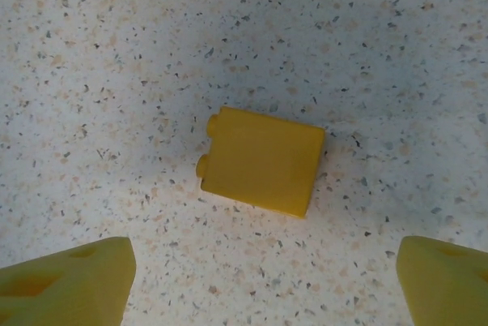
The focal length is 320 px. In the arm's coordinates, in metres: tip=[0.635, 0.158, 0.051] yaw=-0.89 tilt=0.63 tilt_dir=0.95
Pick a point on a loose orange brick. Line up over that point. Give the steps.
Loose orange brick: pixel (260, 160)
Going straight down, the gripper lands at: (279, 235)
Gap right in the picture ≈ -0.004 m
Gap up in the picture ≈ 0.027 m
Picture right, in the arm's axes = (cos(yaw), sin(yaw)) = (cos(-0.89), sin(-0.89)) = (0.629, -0.777)
Picture up, in the arm's axes = (-sin(yaw), cos(yaw)) = (0.777, 0.629)
Move = gap right · picture right + gap up · picture up = -0.004 · (0.629, -0.777) + 0.027 · (0.777, 0.629) = (0.018, 0.020) m
Target = tip + move = (0.635, 0.158) + (0.018, 0.020) = (0.653, 0.178) m
Distance to move = √(0.018² + 0.020²) = 0.027 m
Lined up before moving (within 0.02 m)? 0.027 ≥ 0.02, so no
